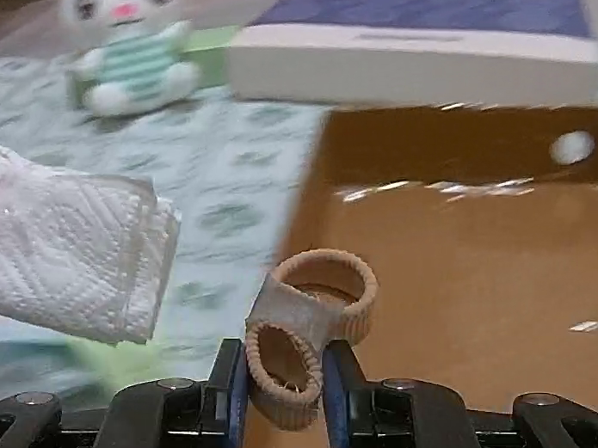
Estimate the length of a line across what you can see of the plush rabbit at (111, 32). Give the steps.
Real span ~ 10.8 cm
Edges: (74, 41), (178, 18)
Span in pixels = sqrt((178 - 74)**2 + (41 - 18)**2) = 107 px
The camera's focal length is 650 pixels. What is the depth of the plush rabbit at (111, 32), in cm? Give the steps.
Depth = focal length * real span / span in pixels = 650 * 10.8 / 107 = 65.6 cm
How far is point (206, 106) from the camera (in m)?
0.64
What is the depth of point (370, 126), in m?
0.46
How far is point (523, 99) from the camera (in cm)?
53.7
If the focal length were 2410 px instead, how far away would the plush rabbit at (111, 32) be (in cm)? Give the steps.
Depth = focal length * real span / span in pixels = 2410 * 10.8 / 107 = 243.3 cm
